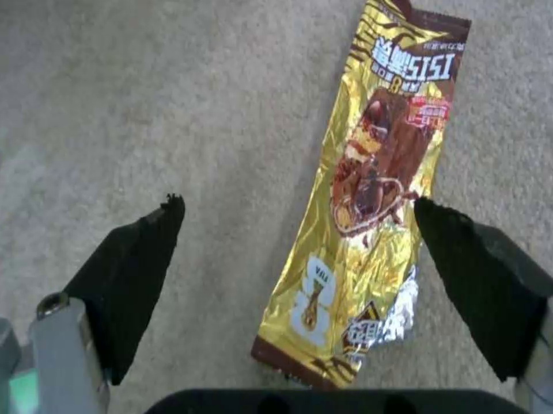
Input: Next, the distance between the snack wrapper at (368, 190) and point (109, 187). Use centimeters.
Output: 15.3 cm.
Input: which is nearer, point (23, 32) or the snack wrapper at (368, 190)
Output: The snack wrapper at (368, 190).
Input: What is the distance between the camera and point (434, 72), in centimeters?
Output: 18.4 cm.
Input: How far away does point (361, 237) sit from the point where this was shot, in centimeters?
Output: 14.8 cm.
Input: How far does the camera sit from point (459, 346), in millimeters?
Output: 146 mm.
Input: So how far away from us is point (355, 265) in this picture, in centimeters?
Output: 14.4 cm.
